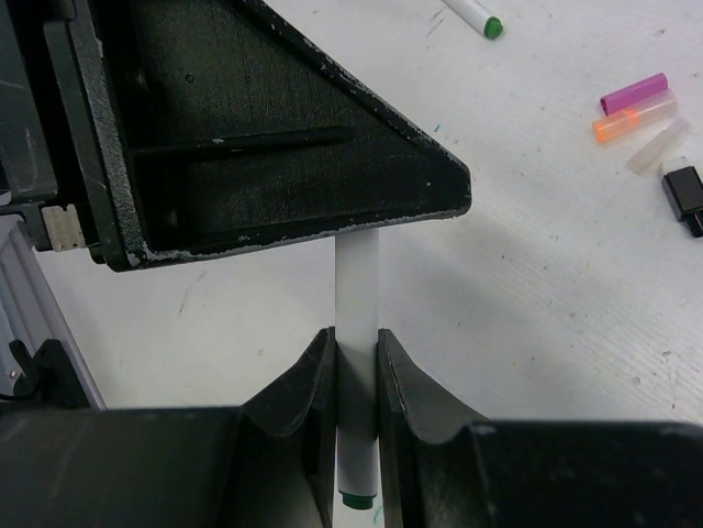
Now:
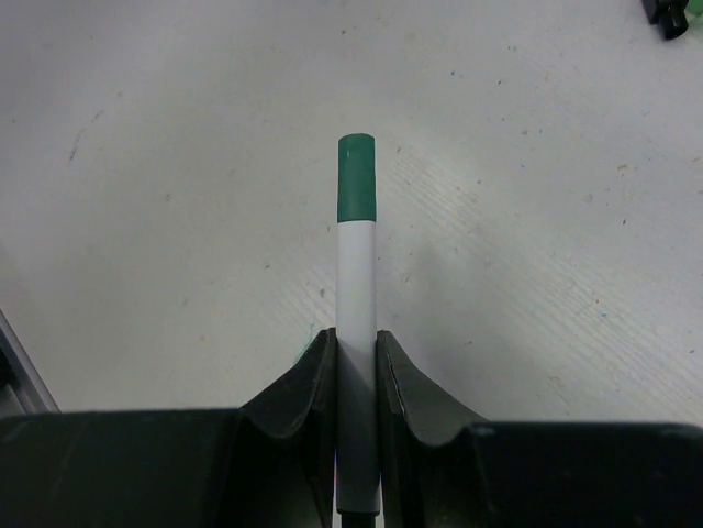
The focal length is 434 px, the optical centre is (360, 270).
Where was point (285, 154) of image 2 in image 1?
hidden
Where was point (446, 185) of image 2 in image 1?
[503, 360]
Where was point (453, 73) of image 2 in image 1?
[503, 257]
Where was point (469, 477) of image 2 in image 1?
on the gripper
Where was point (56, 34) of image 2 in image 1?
hidden
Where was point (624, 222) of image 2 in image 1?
[673, 407]
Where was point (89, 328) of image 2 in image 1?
hidden
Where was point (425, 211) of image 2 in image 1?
[485, 383]
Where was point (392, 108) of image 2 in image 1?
[451, 286]
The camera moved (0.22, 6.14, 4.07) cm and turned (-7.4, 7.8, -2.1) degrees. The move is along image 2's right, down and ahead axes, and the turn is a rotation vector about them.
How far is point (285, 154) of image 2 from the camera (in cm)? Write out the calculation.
Match in image 1: hidden, so can't triangulate
Depth by eye ≈ 24.3 cm
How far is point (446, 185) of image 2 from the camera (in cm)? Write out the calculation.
Match in image 1: (503, 360)
Lens distortion: small
Corrected for the turn = (503, 360) rotated by (7.4, -7.8, 2.1) degrees = (436, 304)
Shift in y = 304 - 185 = 119 px
Pixels from centre = 304 - 270 = 34 px
Depth = (focal length × move down - pixels from centre × move ahead) / shift = (434 × 6.14 - 34 × 4.07) / 119 = (2664.76 - 138.38) / 119 = 2526.38 / 119 = 21.2 cm
